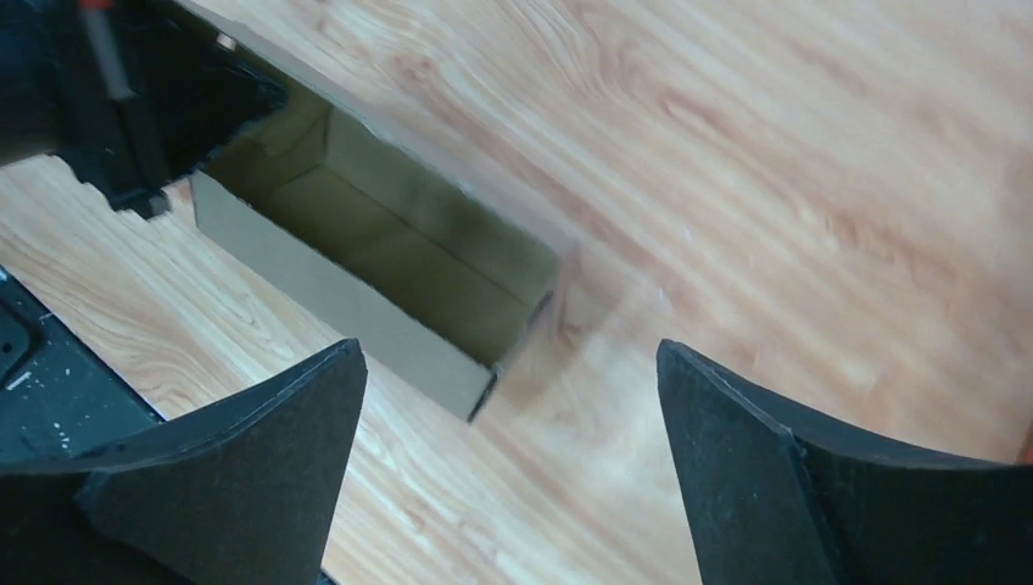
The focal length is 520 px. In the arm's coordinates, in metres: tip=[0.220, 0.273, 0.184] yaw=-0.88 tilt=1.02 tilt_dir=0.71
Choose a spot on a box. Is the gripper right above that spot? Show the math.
Box: at (381, 246)
Where the gripper would land: (513, 359)
Gap right in the picture: about -0.083 m
Gap up in the picture: about 0.071 m
Picture right, in the arm's axes = (cos(yaw), sin(yaw)) = (cos(-0.88), sin(-0.88)) = (0.637, -0.771)
Picture up, in the arm's axes = (-sin(yaw), cos(yaw)) = (0.771, 0.637)
Move = gap right * picture right + gap up * picture up = -0.083 * (0.637, -0.771) + 0.071 * (0.771, 0.637) = (0.002, 0.109) m
New position = tip + move = (0.220, 0.273) + (0.002, 0.109) = (0.222, 0.382) m
Length of the move = sqrt(0.002^2 + 0.109^2) = 0.109 m
Lined up (within 0.02 m)? 0.109 >= 0.02, so no
